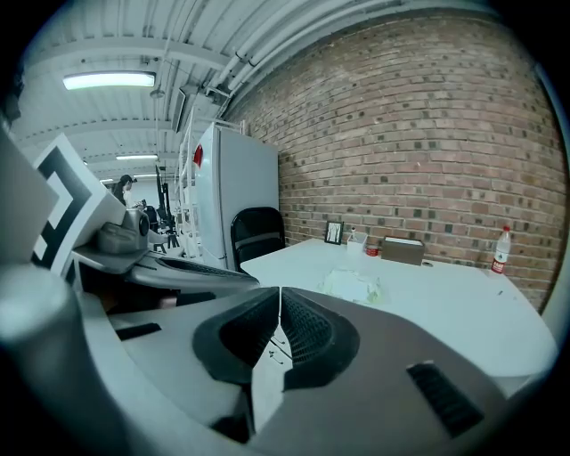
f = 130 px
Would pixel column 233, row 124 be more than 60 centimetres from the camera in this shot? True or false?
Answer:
True
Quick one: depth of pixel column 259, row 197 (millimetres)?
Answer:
About 960 millimetres
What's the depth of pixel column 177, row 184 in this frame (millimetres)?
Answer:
About 2787 millimetres
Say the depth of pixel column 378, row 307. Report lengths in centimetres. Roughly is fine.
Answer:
About 29 centimetres
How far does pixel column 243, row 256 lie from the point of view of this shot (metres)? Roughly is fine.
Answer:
About 0.84 metres
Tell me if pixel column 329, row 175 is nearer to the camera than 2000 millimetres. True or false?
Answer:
True
